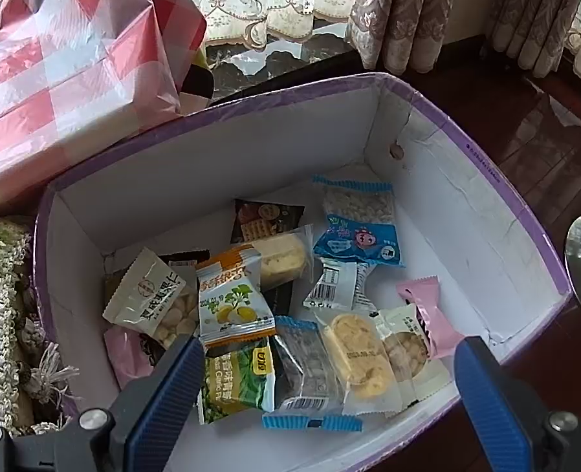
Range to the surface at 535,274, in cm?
About 24.4 cm.
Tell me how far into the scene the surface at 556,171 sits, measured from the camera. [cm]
About 116.9 cm.
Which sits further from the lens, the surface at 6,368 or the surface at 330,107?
The surface at 330,107.
